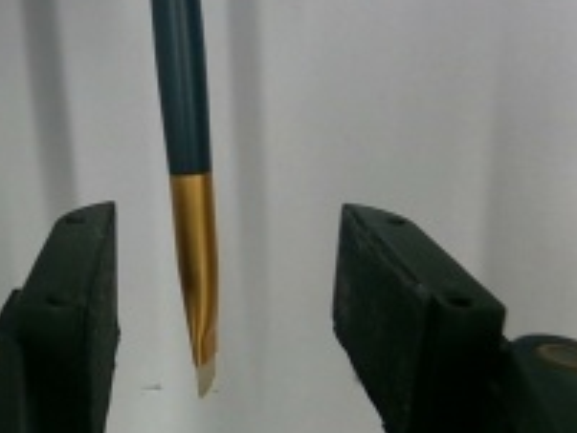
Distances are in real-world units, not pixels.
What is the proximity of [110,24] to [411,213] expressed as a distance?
99mm

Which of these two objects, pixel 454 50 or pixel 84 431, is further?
pixel 454 50

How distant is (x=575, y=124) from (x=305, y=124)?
3.05 inches

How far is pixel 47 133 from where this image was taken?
15.8 cm

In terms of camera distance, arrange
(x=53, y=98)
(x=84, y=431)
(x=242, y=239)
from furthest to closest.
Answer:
(x=242, y=239) → (x=53, y=98) → (x=84, y=431)

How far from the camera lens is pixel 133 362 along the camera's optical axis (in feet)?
0.59

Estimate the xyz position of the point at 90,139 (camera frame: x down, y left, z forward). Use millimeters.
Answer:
(-21, 53, 161)

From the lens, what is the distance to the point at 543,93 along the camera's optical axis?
0.617 ft

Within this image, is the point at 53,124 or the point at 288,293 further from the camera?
the point at 288,293

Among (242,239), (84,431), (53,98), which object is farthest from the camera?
(242,239)

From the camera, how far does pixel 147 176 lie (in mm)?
167

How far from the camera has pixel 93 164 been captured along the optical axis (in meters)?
0.16

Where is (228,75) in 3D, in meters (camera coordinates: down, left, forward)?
(-0.037, 0.016, 0.166)

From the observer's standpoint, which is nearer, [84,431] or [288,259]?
[84,431]

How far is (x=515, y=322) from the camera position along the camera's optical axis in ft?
0.67

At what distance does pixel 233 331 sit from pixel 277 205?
0.130 ft

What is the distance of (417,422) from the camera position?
3.15 inches

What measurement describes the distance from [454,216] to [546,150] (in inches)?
1.23

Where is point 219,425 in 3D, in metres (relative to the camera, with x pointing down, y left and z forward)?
(0.065, 0.022, 0.192)

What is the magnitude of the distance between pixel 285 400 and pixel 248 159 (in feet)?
0.25

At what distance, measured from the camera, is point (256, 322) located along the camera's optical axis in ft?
0.61

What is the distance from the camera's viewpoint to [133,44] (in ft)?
0.52

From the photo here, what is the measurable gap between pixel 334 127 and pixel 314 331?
61 millimetres
